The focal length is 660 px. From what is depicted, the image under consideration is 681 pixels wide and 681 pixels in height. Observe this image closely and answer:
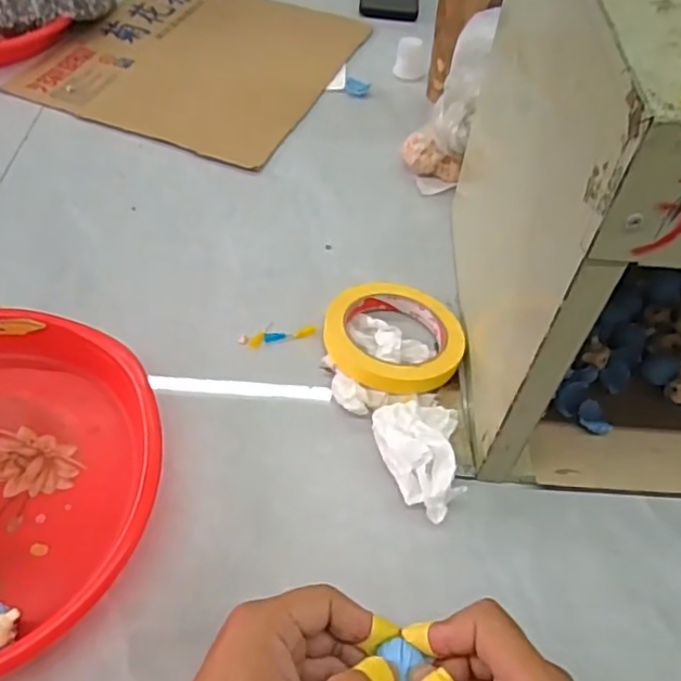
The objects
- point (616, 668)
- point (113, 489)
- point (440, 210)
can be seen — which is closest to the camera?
point (616, 668)

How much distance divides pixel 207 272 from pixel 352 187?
0.575ft

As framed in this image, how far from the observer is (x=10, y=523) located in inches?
16.18

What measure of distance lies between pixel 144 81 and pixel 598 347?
1.819 feet

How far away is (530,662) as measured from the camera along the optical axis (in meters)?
0.306

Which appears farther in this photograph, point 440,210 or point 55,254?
point 440,210

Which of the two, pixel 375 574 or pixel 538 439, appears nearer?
pixel 375 574

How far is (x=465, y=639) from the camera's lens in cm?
32.0

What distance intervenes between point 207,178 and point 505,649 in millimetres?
487

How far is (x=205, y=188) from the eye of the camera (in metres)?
0.625

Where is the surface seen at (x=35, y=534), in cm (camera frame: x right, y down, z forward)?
(-18.8, 11.9, 40.9)

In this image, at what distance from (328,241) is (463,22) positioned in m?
0.266

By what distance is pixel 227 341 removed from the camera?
20.45 inches

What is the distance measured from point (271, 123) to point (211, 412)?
36.5 centimetres

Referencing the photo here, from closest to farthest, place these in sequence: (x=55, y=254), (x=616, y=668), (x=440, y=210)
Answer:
(x=616, y=668)
(x=55, y=254)
(x=440, y=210)

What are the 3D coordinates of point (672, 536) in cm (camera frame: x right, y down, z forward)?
(22.0, 13.0, 43.9)

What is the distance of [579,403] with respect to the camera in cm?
47.5

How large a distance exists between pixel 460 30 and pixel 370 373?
0.387 meters

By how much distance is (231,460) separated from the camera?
450 millimetres

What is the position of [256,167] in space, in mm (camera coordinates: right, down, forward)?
(-82, -169, 649)

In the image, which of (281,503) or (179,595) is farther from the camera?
(281,503)

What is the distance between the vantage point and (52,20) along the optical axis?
0.740 meters

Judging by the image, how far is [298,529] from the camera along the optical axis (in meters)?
0.427
